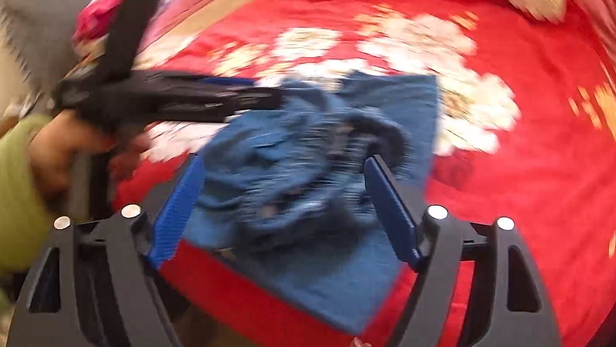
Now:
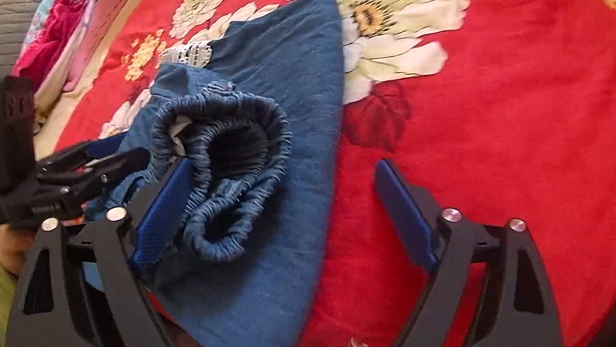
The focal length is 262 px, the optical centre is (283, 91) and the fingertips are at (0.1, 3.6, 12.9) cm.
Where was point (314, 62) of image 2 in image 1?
[423, 121]
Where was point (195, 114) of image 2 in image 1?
[361, 124]
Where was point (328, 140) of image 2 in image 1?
[426, 171]
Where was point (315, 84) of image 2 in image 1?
[422, 135]
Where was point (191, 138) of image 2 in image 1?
[350, 137]
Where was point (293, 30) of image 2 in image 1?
[411, 95]
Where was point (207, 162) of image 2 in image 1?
[360, 156]
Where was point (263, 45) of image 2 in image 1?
[382, 97]
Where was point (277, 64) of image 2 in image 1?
[394, 113]
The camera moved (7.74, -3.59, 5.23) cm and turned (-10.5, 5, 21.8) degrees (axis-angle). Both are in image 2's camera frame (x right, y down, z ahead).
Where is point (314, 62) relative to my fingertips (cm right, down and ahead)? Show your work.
Match in image 1: (423, 121)
Lens distortion: too large to triangulate
Estimated depth ≈ 15.3 cm
Right of the camera = (x − centre x) × depth / focal length = (314 − 283) × 15.3 / 262 = 1.8 cm
Down from the camera = (y − centre y) × depth / focal length = (62 − 91) × 15.3 / 262 = -1.7 cm
Offset = (right, down, depth) − fingertips = (1.8, -1.7, 15.3) − (0.1, 3.6, 12.9) = (1.7, -5.3, 2.4) cm
Between the fingers? no
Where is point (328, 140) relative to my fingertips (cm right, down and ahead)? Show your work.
Match in image 1: (426, 171)
Lens distortion: too large to triangulate
Estimated depth ≈ 13.0 cm
Right of the camera = (x − centre x) × depth / focal length = (328 − 283) × 13.0 / 262 = 2.2 cm
Down from the camera = (y − centre y) × depth / focal length = (140 − 91) × 13.0 / 262 = 2.4 cm
Offset = (right, down, depth) − fingertips = (2.2, 2.4, 13.0) − (0.1, 3.6, 12.9) = (2.1, -1.2, 0.1) cm
Between the fingers? maybe
